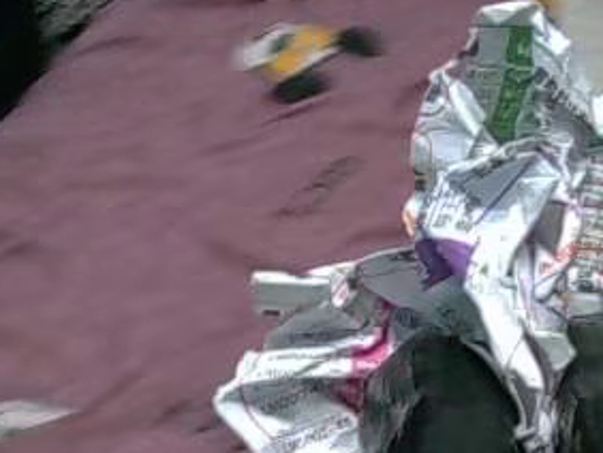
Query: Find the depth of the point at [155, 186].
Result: 66.5 cm
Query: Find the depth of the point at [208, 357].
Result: 50.1 cm
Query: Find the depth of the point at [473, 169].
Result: 10.2 cm
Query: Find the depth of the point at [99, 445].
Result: 43.3 cm
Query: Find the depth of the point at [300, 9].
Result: 90.3 cm
